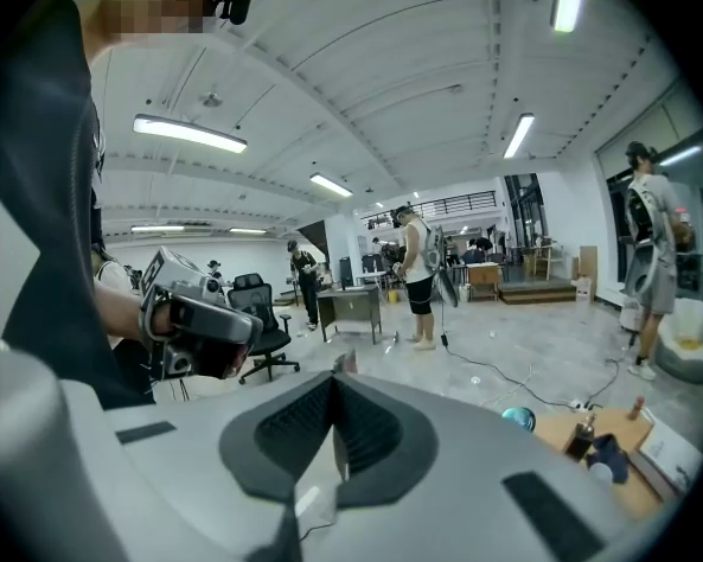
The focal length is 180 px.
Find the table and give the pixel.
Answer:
(583, 460)

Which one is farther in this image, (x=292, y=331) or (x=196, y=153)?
(x=292, y=331)

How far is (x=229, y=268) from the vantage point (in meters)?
4.399

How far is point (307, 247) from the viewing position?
563.8cm

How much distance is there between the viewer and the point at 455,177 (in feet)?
10.929

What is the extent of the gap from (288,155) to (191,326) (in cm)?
294.3

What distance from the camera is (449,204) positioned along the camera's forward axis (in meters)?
5.584

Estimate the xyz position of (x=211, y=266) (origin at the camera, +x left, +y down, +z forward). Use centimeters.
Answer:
(275.0, -31.7, 295.1)

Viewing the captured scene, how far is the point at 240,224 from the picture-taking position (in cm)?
424.5

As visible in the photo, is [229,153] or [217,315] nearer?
[217,315]

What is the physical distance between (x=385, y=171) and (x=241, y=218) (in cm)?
352.2

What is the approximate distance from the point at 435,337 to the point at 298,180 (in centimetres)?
349.3

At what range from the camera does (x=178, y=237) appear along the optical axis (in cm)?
331.7

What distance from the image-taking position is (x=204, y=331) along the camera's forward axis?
130 mm

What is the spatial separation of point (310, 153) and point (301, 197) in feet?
4.635

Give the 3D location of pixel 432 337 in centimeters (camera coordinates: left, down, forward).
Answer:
(-97.5, 66.8, 201.4)

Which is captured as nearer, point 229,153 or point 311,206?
point 229,153

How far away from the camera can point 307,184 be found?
3.286 metres
